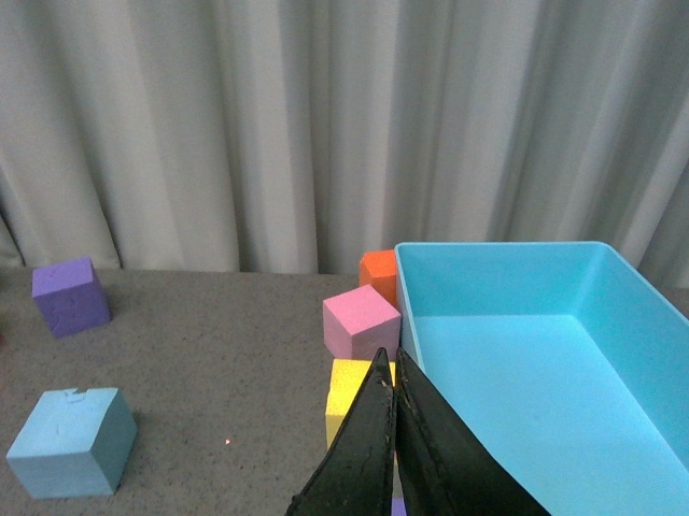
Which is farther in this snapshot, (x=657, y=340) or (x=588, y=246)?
(x=588, y=246)

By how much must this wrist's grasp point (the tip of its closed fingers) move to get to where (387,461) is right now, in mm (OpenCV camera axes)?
(-1, 8, -34)

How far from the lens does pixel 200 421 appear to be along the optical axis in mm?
397

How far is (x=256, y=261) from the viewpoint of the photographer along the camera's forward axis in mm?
636

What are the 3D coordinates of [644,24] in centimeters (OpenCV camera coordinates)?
(31.0, -24.9, 44.1)

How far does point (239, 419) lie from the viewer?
399 millimetres

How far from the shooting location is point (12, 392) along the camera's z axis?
0.425 meters

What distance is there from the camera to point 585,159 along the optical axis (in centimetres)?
52.4

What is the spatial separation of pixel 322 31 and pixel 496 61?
7.92 inches

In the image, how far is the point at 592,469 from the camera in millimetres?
358

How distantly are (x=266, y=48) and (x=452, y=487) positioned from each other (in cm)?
48.7

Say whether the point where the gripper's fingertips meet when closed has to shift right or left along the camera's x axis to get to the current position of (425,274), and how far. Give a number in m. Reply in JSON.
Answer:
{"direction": "right", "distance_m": 0.085}

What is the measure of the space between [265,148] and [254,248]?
0.527 feet

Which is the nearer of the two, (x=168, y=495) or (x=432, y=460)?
(x=432, y=460)

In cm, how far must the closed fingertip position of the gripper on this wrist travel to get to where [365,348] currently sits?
33.0

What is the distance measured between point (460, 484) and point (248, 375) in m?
0.410

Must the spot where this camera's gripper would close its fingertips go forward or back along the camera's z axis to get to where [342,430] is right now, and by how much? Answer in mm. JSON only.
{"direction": "back", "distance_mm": 28}

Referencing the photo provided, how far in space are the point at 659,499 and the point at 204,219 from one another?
1.801 feet

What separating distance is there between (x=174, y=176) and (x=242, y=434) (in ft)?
1.045

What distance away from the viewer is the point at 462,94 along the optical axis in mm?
523

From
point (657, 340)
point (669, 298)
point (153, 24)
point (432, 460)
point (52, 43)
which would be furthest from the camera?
point (669, 298)

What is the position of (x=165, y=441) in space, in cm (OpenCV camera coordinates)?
(-16.0, 15.9, 37.9)

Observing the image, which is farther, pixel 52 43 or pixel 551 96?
pixel 551 96

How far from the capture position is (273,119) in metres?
0.500

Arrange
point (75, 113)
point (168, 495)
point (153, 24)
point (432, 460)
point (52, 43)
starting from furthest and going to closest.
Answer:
point (75, 113)
point (52, 43)
point (153, 24)
point (168, 495)
point (432, 460)

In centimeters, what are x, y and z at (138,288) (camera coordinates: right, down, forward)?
(-27.9, 3.4, 57.6)

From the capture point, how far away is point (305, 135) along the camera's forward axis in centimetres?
52.1
